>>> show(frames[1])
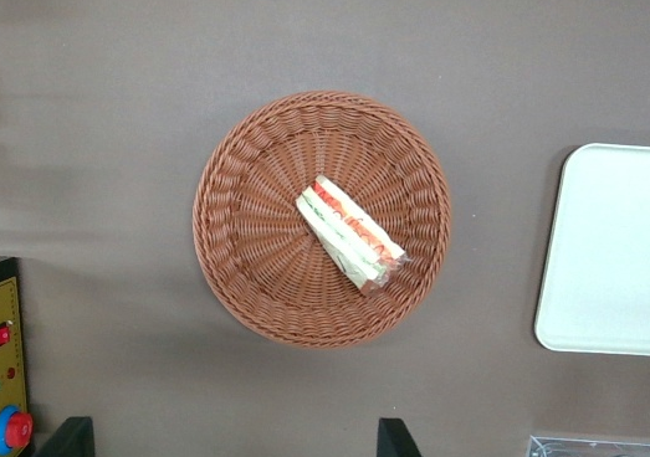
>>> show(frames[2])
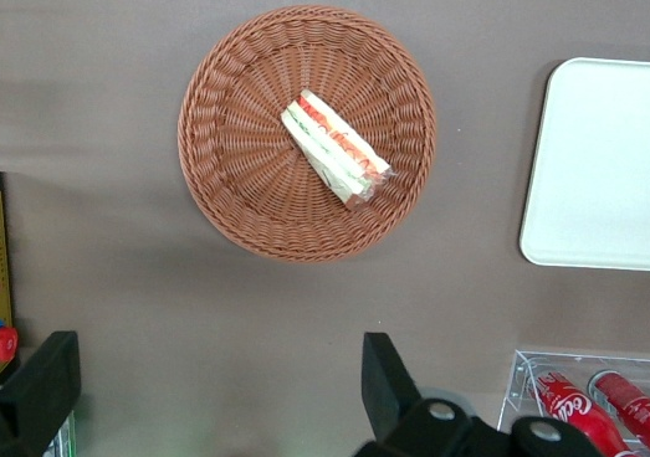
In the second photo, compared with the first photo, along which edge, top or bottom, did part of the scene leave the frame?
top
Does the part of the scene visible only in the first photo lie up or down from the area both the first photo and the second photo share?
up
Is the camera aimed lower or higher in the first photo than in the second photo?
higher
